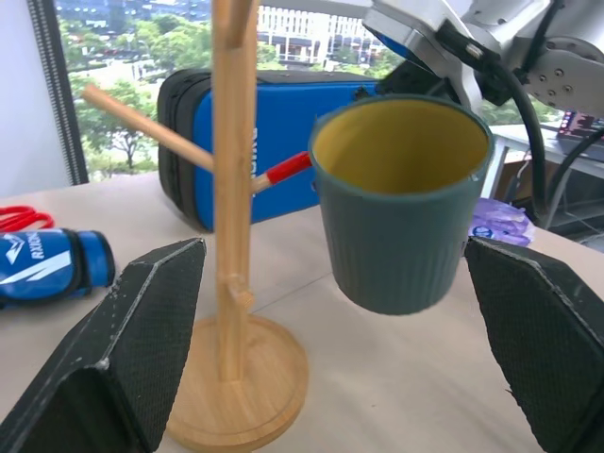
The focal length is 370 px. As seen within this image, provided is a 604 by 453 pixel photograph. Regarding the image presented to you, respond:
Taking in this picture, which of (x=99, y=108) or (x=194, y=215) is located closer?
(x=99, y=108)

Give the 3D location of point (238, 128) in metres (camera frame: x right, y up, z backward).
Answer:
(-0.032, 0.050, -0.190)

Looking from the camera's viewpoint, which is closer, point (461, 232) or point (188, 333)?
point (188, 333)

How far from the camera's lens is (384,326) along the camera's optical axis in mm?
360

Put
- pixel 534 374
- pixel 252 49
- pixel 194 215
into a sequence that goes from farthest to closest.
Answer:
pixel 194 215 → pixel 252 49 → pixel 534 374

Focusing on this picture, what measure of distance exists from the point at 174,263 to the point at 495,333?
0.08 m

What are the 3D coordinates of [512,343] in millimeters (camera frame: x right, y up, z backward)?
(46, -25, -80)

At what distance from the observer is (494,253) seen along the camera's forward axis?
83 mm

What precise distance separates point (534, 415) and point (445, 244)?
112 millimetres

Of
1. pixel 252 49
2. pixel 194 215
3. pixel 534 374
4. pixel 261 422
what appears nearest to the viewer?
pixel 534 374

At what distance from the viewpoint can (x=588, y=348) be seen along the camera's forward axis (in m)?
0.06

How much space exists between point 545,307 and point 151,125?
184 millimetres

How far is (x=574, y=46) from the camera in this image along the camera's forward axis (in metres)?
0.24

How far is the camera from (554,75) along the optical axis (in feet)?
0.85

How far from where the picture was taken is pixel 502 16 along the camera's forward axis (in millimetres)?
249

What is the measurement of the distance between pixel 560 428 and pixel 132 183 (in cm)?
61.0

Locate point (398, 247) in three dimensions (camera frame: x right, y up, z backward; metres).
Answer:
(0.045, -0.009, -0.176)

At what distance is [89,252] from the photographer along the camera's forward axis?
336mm

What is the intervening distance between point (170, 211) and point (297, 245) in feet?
0.60

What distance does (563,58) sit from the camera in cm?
24.7

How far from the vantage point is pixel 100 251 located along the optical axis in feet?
1.13

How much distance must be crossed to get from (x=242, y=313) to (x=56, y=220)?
0.35 metres

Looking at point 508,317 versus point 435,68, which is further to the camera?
point 435,68
